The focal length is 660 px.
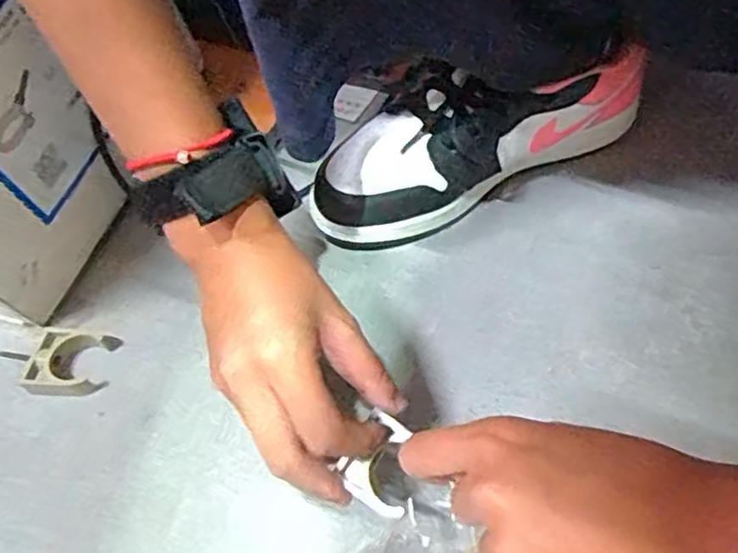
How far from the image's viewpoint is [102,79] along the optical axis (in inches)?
11.26

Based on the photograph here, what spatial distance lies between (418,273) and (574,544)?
24.6cm

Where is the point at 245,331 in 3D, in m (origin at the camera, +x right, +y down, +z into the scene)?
(-0.054, 0.024, 0.297)

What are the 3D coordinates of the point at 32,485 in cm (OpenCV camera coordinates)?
(-18.6, 11.7, 38.2)

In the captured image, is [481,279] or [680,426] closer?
[680,426]

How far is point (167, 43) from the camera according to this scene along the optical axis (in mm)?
297

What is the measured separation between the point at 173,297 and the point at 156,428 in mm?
93

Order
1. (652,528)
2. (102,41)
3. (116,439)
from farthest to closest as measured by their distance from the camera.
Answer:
(116,439) → (102,41) → (652,528)

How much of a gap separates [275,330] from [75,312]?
8.60 inches

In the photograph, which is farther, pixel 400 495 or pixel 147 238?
pixel 147 238

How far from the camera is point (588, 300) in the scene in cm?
40.7

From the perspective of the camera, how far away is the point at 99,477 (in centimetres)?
38.1

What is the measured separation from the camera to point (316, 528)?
353mm

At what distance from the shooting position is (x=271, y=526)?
1.176ft

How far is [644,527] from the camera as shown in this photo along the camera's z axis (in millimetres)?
207

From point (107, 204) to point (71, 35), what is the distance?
8.10 inches

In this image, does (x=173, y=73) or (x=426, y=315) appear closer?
(x=173, y=73)

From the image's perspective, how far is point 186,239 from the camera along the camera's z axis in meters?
0.323

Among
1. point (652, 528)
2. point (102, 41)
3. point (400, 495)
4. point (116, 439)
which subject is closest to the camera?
point (652, 528)

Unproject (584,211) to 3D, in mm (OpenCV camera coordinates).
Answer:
(150, -45, 447)

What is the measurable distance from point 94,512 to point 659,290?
357 mm

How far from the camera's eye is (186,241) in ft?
1.059

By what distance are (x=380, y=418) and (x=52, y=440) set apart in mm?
203
